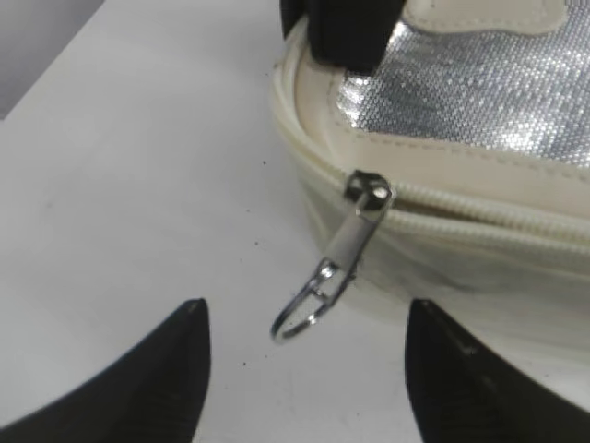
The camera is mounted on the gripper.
Q1. Is the silver slider at pixel (369,194) less than 2 centimeters from the gripper's fingertips?
A1. nope

Q2. The cream zipper at pixel (478,216) is to the right of the end effector, true?
A2. yep

